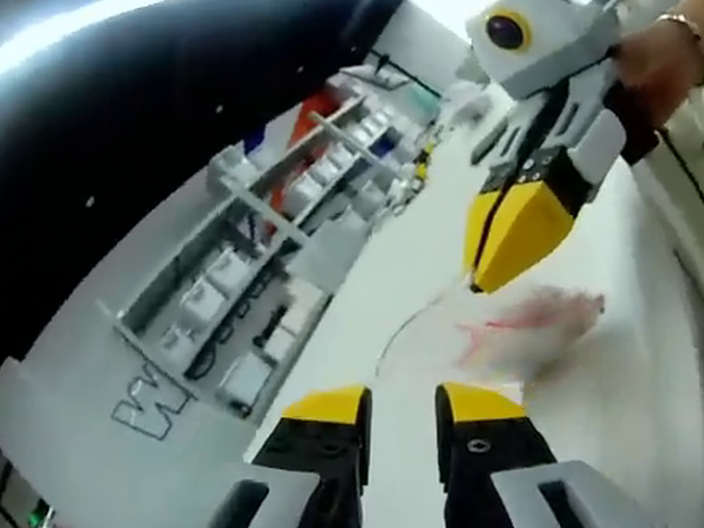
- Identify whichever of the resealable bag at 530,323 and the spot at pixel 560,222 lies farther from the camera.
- the resealable bag at 530,323
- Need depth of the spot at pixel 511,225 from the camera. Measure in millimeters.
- about 118 mm
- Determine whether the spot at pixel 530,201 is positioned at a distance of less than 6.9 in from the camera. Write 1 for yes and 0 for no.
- 1
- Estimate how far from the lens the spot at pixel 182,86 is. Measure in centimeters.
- about 239.8 cm
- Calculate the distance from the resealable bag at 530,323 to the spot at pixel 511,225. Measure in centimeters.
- about 5.2 cm
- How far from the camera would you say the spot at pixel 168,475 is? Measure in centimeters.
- about 199.2 cm
